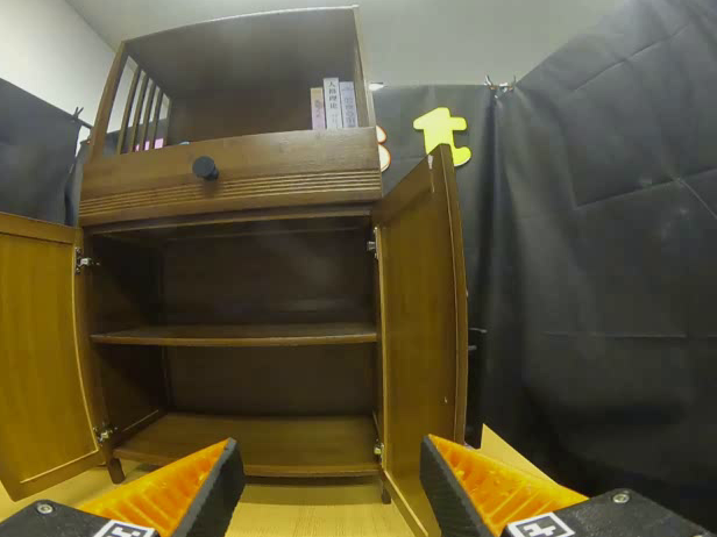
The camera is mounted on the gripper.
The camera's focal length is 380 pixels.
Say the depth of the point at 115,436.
22.4 in
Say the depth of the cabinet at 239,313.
35.7 in
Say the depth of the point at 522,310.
44.8 in
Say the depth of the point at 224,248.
35.8 in
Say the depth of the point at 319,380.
36.2 in
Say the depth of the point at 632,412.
25.2 in
